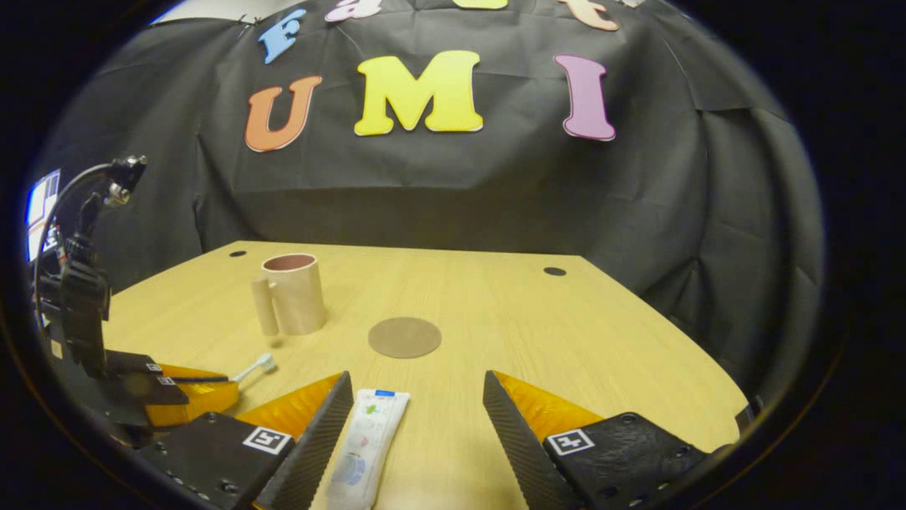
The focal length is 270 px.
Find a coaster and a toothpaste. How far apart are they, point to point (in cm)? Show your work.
Coaster: at (405, 337), depth: about 33.4 cm
Toothpaste: at (367, 452), depth: about 15.0 cm
Offset across the image: about 5.6 cm
Depth offset = 33.4 - 15.0 = 18.4 cm
Distance = sqrt(offset across the image^2 + depth offset^2) = sqrt(5.6^2 + 18.4^2) = 19.2 cm
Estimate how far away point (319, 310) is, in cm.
34.1
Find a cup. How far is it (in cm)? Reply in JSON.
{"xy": [294, 293], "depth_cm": 30.4}
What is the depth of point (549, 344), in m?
0.307
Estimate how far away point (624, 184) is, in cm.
53.3
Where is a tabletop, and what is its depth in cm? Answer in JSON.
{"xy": [555, 343], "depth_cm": 30.7}
